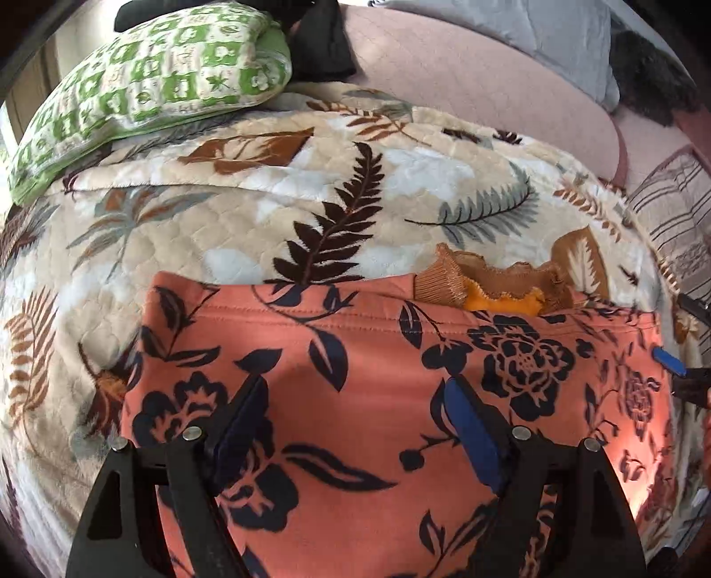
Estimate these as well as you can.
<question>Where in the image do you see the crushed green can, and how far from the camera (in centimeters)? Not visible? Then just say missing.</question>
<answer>missing</answer>
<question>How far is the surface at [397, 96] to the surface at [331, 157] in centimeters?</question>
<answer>20.8 cm</answer>
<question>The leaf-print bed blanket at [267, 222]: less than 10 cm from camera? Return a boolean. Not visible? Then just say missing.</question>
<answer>False</answer>
